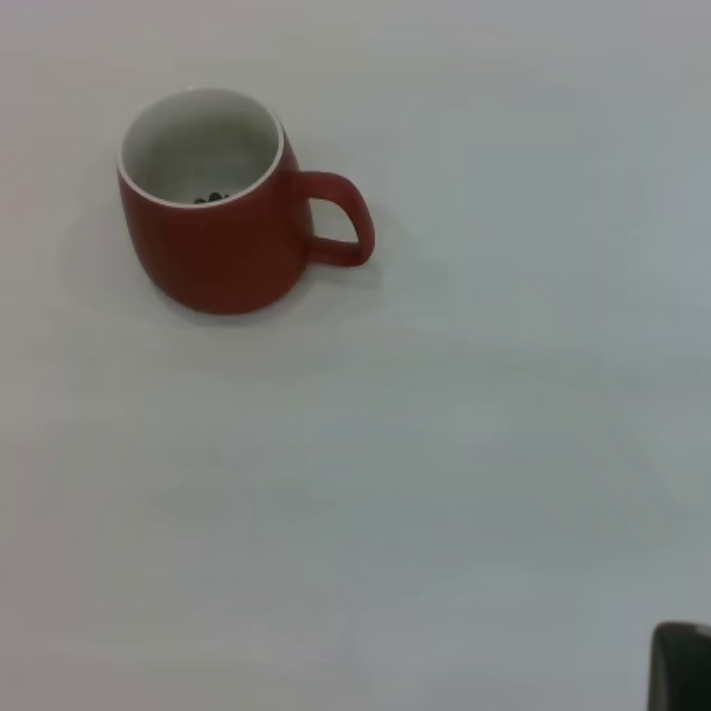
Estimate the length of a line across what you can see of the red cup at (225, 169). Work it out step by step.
True size ≈ 11.4 cm
Edges: (191, 90), (281, 298)
Size in the image = √((281 − 191)² + (298 − 90)²) = 227 px
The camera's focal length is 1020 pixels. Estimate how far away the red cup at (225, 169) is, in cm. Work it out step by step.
Distance from the camera = focal length × true size / size in the image = 1020 × 11.4 / 227 = 51.2 cm
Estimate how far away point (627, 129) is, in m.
0.633
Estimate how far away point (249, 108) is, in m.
0.530
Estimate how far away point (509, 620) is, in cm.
48.1
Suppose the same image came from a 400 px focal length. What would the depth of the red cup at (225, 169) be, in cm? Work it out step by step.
Distance from the camera = focal length × true size / size in the image = 400 × 11.4 / 227 = 20.1 cm
